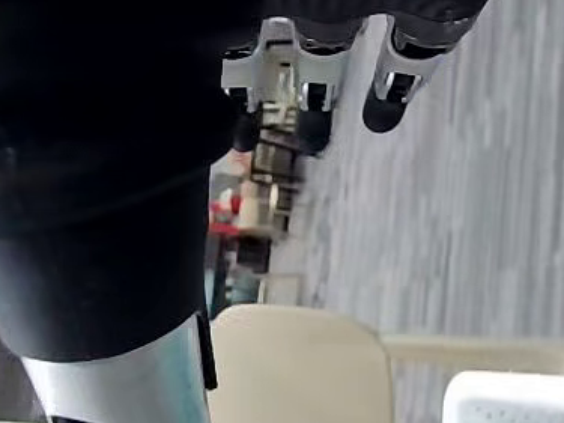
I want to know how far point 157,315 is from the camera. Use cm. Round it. 6 centimetres
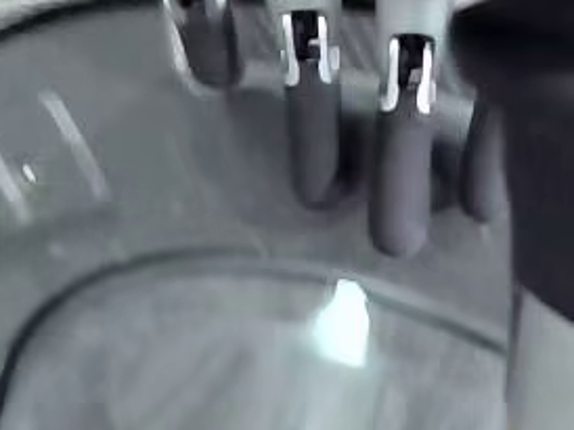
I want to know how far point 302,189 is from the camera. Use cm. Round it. 18 centimetres
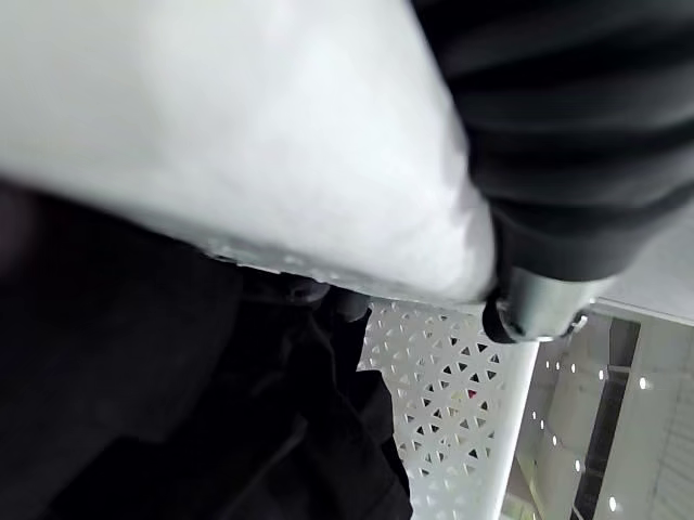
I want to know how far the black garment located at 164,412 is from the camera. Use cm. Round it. 8 centimetres
